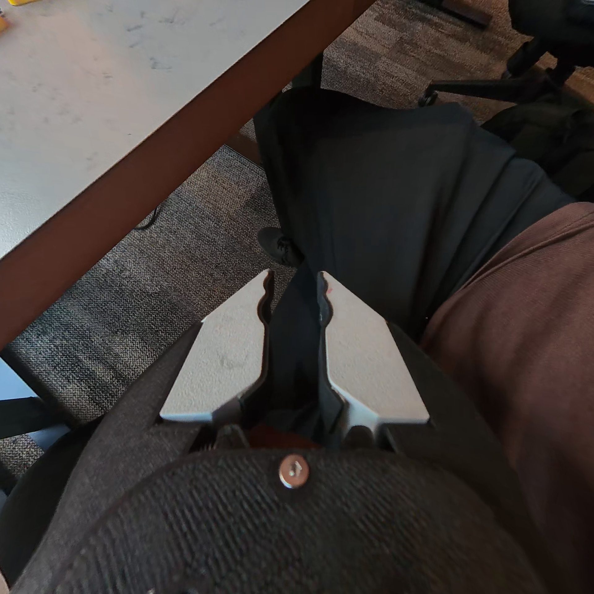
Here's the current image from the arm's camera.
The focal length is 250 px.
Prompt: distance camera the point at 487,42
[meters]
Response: about 1.116 m

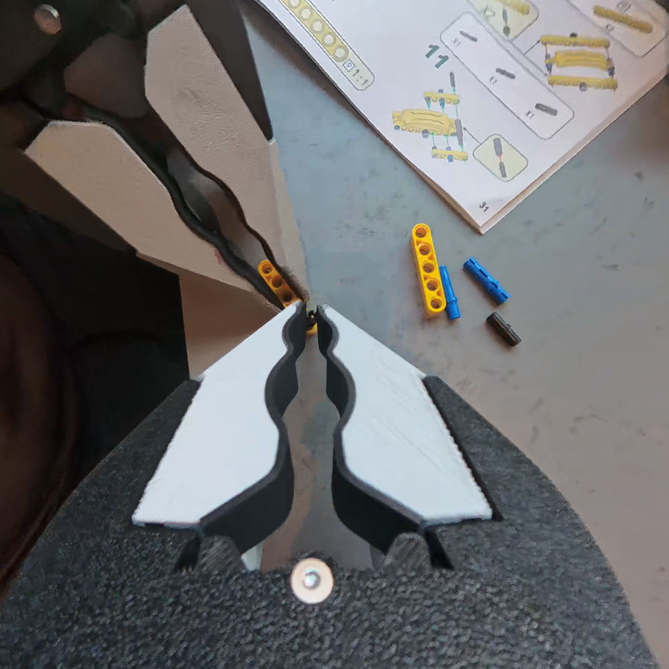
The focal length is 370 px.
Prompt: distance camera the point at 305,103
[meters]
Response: about 0.184 m

